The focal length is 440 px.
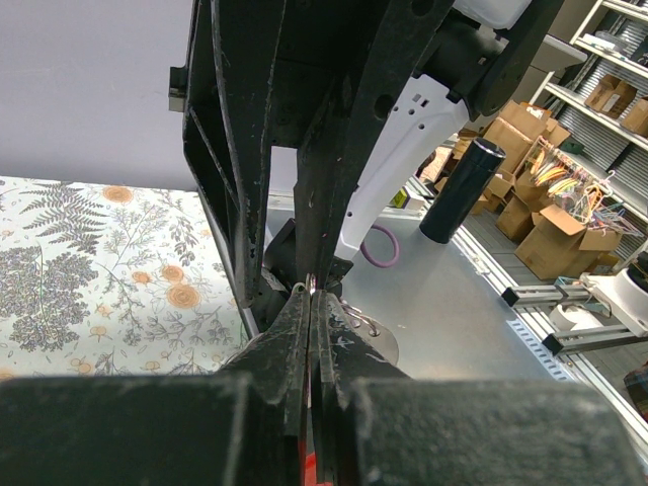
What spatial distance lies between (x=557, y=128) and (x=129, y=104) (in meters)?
3.86

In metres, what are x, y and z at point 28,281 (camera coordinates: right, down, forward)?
(-0.320, 0.042, 0.466)

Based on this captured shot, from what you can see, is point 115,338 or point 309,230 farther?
point 115,338

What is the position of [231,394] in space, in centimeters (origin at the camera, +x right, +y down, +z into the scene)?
(-0.7, 1.2, 3.4)

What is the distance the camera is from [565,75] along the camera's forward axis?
3935mm

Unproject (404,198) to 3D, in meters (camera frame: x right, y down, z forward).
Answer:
(0.174, -0.095, 0.945)

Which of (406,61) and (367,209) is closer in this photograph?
(406,61)

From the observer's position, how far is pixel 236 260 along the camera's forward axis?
0.16 meters

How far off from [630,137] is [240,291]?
4053 mm

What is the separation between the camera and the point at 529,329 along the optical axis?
0.76 meters

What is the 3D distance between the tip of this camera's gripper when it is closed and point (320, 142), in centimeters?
6.2

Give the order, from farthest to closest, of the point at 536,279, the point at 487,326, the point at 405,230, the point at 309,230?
the point at 536,279 > the point at 405,230 > the point at 487,326 > the point at 309,230

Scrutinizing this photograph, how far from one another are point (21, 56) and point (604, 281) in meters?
1.09

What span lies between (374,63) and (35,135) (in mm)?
612

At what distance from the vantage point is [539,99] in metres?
4.05

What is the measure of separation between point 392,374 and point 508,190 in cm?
366.5

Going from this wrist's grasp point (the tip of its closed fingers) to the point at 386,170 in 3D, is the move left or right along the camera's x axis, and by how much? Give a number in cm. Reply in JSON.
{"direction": "right", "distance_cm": 6.4}

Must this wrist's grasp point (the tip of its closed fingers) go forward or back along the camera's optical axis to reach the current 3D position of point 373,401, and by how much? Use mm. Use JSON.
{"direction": "back", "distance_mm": 117}

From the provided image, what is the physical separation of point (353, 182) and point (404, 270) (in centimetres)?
62.1

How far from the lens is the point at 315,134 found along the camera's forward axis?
0.566 feet

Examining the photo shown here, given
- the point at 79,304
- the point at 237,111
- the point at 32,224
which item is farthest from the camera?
the point at 32,224

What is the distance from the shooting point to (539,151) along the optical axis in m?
3.46

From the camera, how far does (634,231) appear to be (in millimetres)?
2977

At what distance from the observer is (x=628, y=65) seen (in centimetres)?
336.7

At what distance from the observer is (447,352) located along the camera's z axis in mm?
631

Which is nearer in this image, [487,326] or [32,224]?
[32,224]

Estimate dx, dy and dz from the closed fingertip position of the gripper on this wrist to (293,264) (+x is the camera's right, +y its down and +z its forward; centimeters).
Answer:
(-2.9, 0.2, 30.4)
